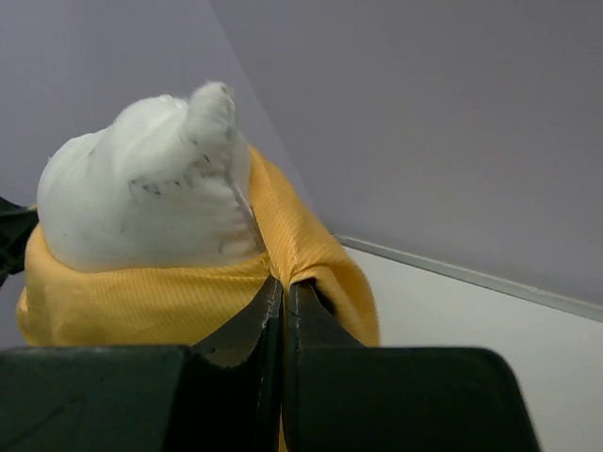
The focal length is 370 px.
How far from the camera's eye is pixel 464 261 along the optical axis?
32.95 inches

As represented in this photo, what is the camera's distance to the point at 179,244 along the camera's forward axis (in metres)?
0.173

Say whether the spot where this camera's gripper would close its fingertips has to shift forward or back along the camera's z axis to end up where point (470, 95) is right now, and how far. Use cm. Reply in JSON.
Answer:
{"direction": "forward", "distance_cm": 42.9}

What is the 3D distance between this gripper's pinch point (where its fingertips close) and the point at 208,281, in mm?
43

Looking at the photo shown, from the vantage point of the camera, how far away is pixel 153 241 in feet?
0.572

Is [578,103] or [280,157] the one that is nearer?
[578,103]

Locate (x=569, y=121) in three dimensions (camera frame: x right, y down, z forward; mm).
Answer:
(363, -147, 503)

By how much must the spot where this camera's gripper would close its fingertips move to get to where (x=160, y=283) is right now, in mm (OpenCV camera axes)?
(-61, 6, 27)

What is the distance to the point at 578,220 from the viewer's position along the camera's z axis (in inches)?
23.03

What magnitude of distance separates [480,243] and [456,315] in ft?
0.518

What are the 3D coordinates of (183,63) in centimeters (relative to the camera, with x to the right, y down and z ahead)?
(-25.2, -35.2, 79.2)

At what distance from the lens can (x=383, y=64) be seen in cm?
65.3

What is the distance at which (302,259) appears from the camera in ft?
0.439

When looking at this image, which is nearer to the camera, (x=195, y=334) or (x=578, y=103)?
(x=195, y=334)

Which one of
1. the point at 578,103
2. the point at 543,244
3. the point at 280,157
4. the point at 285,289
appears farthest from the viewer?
the point at 280,157

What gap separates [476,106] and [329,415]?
2.130 ft

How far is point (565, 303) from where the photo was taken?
0.701m

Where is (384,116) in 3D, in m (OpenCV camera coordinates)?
(0.161, -0.220, 0.726)

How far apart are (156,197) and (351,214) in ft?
2.884

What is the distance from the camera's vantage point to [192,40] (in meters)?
0.788

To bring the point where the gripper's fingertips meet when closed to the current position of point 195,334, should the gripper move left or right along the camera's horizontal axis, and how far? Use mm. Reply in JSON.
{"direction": "left", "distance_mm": 44}

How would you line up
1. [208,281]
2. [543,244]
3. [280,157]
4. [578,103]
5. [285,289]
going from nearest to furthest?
1. [285,289]
2. [208,281]
3. [578,103]
4. [543,244]
5. [280,157]

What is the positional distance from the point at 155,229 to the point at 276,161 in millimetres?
874

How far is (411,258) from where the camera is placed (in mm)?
940

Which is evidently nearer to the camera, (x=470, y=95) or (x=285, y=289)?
(x=285, y=289)

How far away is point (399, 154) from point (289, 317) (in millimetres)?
720

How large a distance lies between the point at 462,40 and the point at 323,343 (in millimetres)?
592
